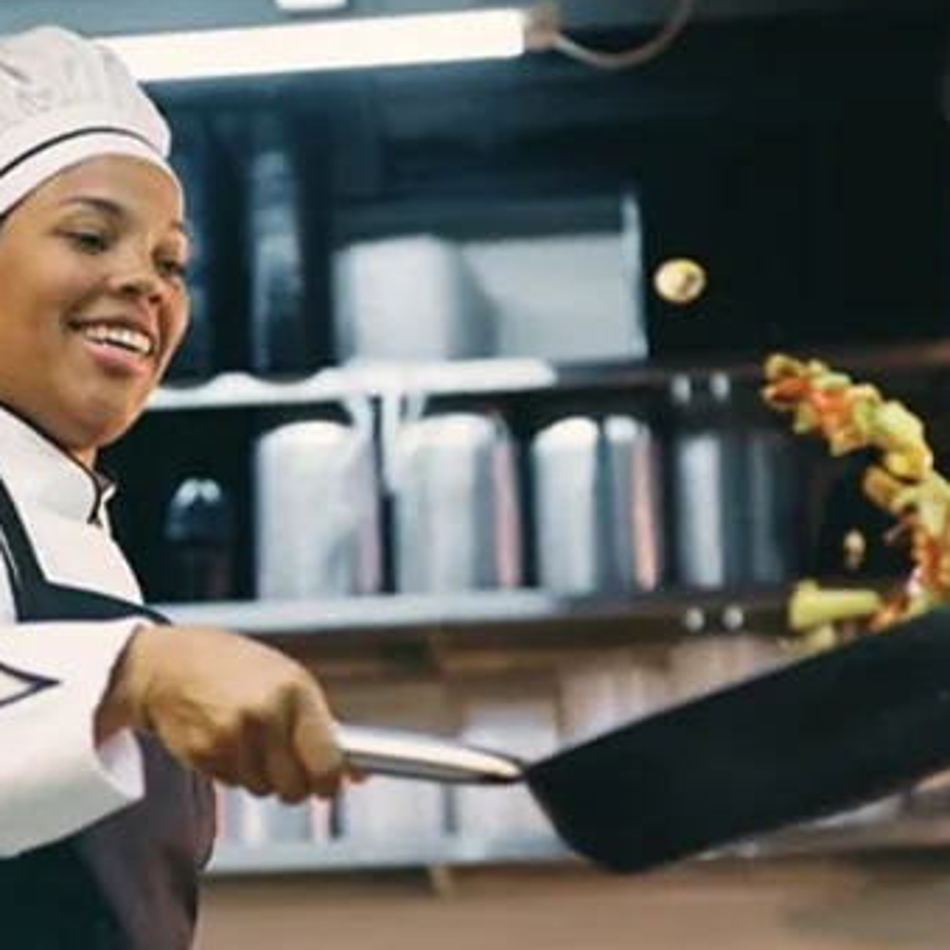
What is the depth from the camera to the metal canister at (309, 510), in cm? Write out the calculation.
Opposite edges: (315, 418), (315, 599)
Physical span parallel to the image plane ~ 24.9 cm
Apparent span = 599 - 418 = 181 px
Focal length ~ 2710 px
Depth = focal length * physical span / apparent span = 2710 * 24.9 / 181 = 372.8 cm
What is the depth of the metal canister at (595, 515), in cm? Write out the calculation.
Opposite edges: (593, 416), (593, 593)
Physical span parallel to the image plane ~ 24.2 cm
Apparent span = 593 - 416 = 177 px
Depth = focal length * physical span / apparent span = 2710 * 24.2 / 177 = 370.5 cm
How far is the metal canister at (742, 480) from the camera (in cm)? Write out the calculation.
Opposite edges: (725, 371), (735, 591)
Physical span parallel to the image plane ~ 29.9 cm
Apparent span = sqrt((735 - 725)**2 + (591 - 371)**2) = 220 px
Depth = focal length * physical span / apparent span = 2710 * 29.9 / 220 = 368.3 cm
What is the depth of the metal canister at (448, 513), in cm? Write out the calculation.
Opposite edges: (456, 411), (456, 592)
Physical span parallel to the image plane ~ 25.0 cm
Apparent span = 592 - 411 = 181 px
Depth = focal length * physical span / apparent span = 2710 * 25.0 / 181 = 374.3 cm
